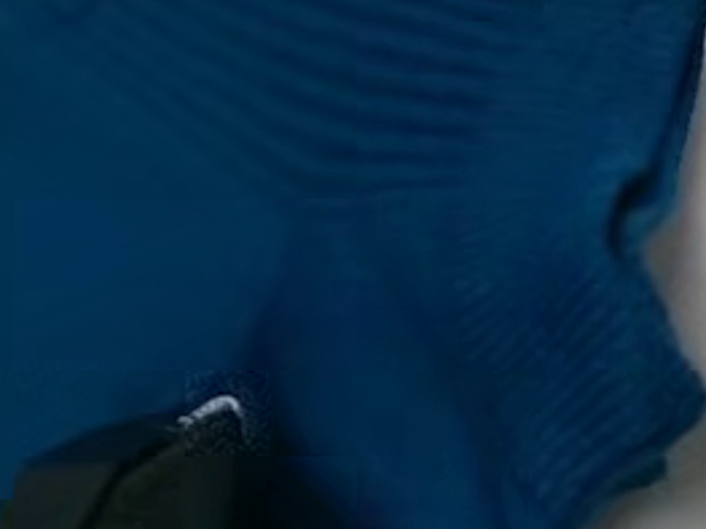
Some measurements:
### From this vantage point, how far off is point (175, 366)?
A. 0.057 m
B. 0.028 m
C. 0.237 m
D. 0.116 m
D

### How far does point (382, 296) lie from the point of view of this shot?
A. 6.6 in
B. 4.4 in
B

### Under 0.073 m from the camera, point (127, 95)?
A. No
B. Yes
A

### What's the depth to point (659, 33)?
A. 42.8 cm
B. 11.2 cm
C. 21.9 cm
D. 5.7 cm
B

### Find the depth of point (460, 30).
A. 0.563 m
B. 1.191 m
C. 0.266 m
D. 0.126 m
D

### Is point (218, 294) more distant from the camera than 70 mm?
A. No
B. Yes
B

